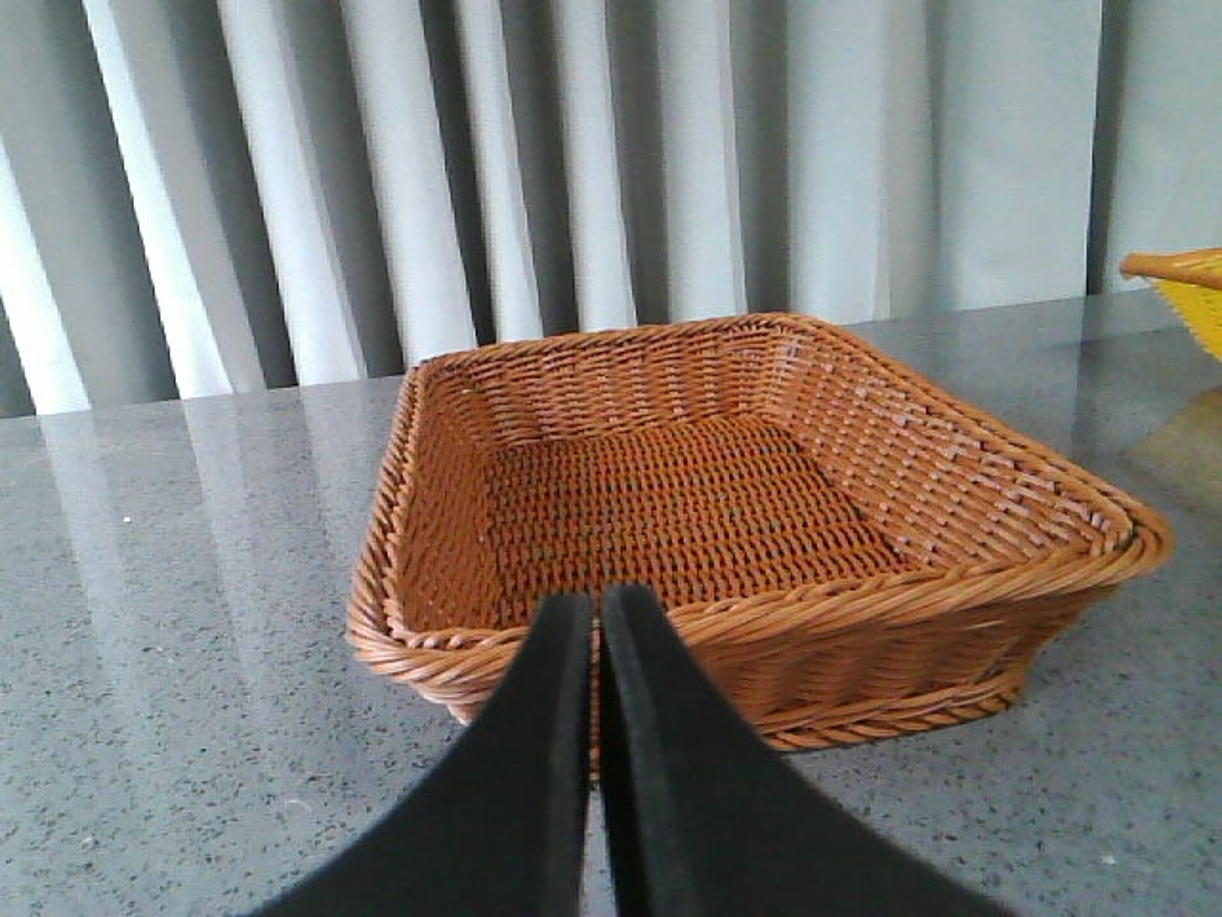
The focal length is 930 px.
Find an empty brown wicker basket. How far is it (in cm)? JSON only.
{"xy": [955, 583], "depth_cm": 25.2}
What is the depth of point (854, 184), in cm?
75.0
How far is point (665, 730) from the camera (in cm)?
7.9
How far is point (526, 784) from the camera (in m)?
0.07
